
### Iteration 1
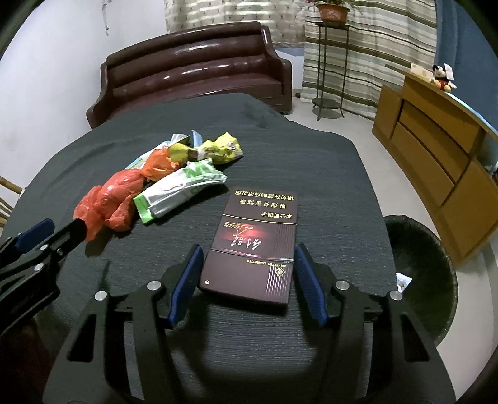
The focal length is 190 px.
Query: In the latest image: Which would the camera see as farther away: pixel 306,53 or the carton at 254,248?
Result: Pixel 306,53.

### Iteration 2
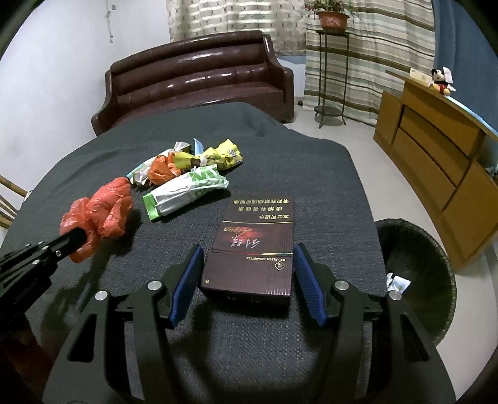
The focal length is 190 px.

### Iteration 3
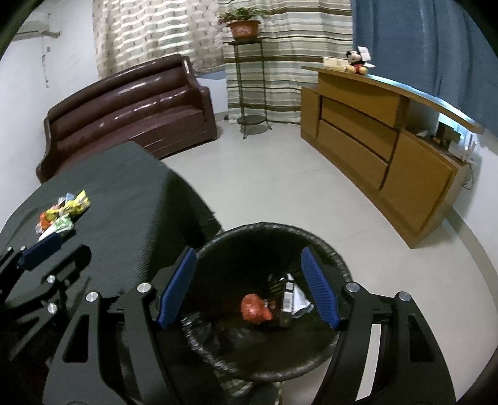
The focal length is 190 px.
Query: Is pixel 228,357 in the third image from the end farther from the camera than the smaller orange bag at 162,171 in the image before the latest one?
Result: No.
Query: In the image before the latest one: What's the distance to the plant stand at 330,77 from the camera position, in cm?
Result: 147.5 cm.
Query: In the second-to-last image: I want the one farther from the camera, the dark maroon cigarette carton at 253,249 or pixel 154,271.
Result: Pixel 154,271.
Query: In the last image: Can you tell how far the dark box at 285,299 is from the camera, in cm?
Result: 26.6 cm.
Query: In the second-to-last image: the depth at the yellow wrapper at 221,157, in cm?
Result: 21.4 cm.
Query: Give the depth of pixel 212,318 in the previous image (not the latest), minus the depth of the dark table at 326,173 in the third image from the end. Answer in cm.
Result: -7.9 cm.
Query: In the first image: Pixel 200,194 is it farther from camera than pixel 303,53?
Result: No.
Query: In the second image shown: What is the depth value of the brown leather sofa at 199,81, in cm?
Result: 157.7 cm.
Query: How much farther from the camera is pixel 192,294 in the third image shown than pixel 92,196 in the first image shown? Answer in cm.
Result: 9.5 cm.
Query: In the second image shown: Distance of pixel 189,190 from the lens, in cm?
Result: 17.8 cm.
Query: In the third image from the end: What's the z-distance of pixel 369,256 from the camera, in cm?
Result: 12.1 cm.
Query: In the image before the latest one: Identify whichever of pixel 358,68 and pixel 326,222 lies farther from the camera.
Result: Pixel 358,68.
